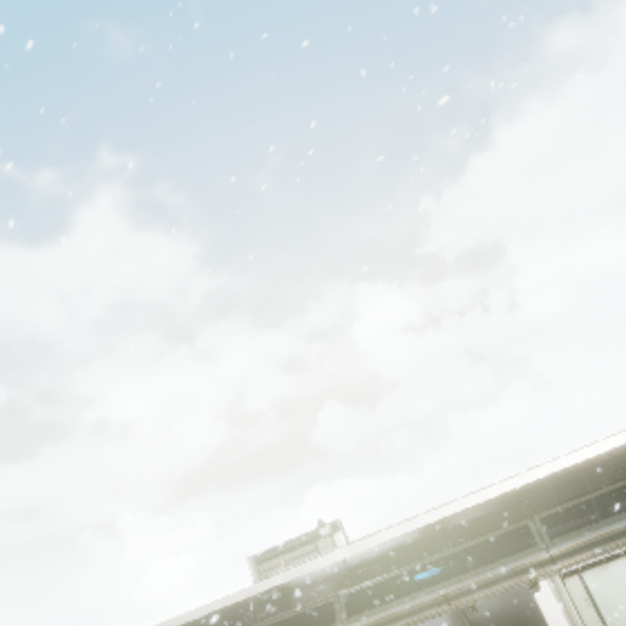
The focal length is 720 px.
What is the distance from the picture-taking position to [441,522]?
1393 cm

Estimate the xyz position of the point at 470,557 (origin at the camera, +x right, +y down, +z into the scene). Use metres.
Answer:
(3.94, 6.42, 17.84)

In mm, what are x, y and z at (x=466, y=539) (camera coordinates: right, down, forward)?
(2783, 4354, 13046)

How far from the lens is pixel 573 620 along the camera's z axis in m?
10.4

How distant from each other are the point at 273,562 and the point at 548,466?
24.1ft

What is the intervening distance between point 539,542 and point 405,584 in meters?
7.53

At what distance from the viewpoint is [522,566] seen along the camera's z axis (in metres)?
11.2

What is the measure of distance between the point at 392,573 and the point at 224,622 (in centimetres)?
414

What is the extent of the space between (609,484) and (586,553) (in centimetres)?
224

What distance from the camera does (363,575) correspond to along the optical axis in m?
13.4

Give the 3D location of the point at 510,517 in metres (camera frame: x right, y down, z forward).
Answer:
(3.57, 3.92, 13.08)

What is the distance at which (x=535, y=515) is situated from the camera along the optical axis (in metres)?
12.0

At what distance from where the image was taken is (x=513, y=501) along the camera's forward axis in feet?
44.3

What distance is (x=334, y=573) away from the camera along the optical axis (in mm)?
13928

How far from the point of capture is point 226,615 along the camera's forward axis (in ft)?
46.7

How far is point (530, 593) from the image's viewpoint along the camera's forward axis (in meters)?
10.7
